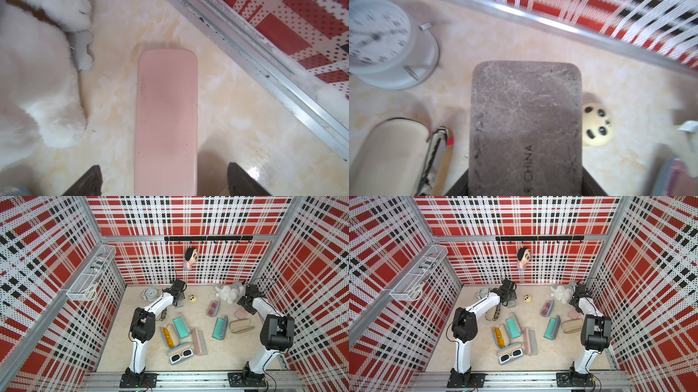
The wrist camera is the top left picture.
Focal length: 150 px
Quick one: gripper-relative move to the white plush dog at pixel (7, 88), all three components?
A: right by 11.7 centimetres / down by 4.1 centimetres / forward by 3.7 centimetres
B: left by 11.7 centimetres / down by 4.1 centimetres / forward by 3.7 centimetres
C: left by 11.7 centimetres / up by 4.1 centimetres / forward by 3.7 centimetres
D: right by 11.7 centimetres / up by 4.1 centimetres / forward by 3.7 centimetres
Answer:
C
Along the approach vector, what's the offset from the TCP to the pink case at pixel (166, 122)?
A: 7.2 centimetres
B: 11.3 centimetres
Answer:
A
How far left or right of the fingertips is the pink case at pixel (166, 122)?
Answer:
Right by 0.4 centimetres
